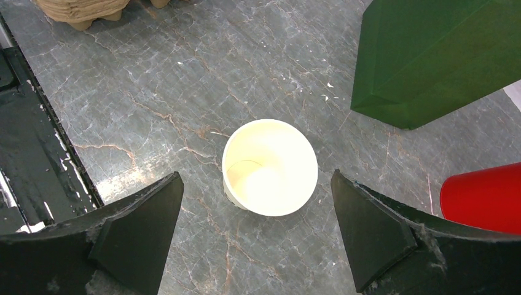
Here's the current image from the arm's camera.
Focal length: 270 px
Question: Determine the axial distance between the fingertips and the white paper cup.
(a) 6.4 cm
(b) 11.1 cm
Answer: (b)

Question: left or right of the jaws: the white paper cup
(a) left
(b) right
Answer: (b)

